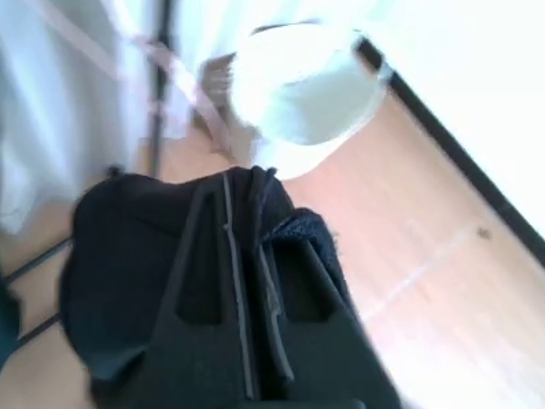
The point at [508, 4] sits 4.3 ft from the camera.
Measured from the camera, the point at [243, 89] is 4.9 ft away.
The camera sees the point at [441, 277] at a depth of 5.0 ft.
